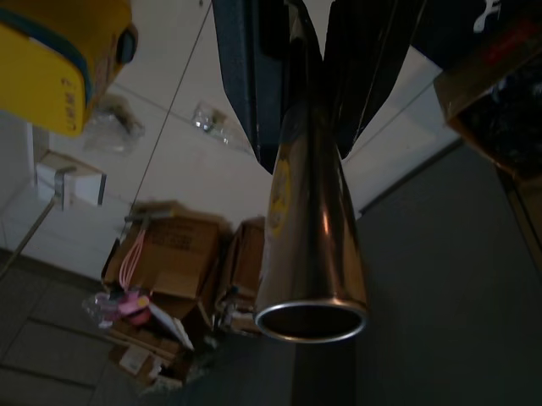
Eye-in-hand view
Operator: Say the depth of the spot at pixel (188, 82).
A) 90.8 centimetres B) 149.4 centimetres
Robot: A
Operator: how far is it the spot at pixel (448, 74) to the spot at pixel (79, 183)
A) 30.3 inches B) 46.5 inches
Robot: B
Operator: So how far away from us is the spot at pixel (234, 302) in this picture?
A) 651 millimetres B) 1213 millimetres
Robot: B
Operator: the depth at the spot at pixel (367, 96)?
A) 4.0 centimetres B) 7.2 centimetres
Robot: B
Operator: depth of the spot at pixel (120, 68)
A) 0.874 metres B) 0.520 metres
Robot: A
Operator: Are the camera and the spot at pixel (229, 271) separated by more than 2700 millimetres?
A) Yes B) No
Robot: B
